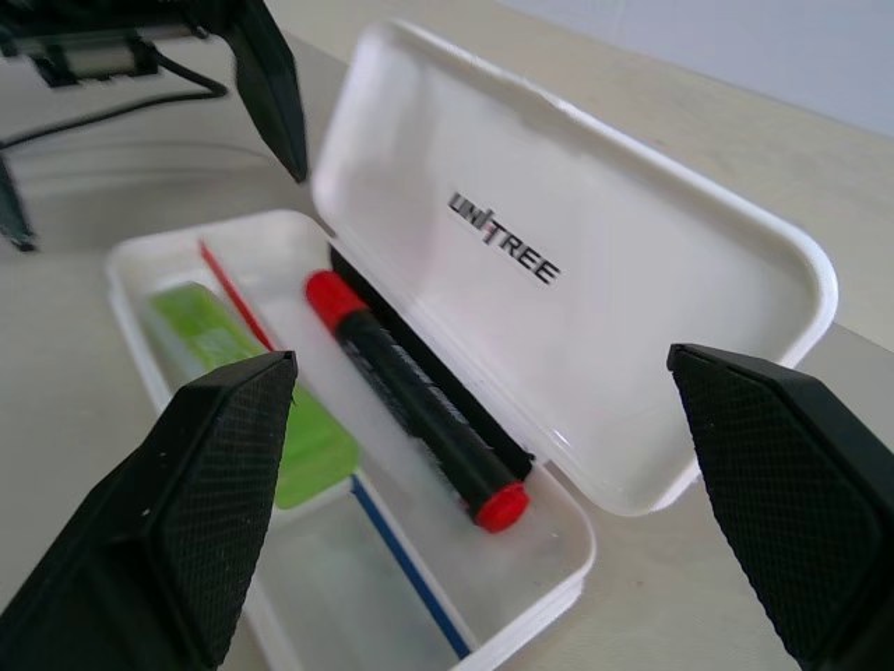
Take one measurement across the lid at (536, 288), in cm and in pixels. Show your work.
Physical size ≈ 9.4 cm
Opposite edges: (478, 397), (621, 133)
Size in the image = sqrt((621 - 478)^2 + (397 - 133)^2) = 300 px
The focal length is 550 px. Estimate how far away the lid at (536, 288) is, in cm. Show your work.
Depth = focal length * physical size / size in the image = 550 * 9.4 / 300 = 17.2 cm
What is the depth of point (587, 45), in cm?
63.1
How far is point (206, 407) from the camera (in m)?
0.07
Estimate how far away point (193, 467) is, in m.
0.06
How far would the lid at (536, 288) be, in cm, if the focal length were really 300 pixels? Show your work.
Depth = focal length * physical size / size in the image = 300 * 9.4 / 300 = 9.4 cm
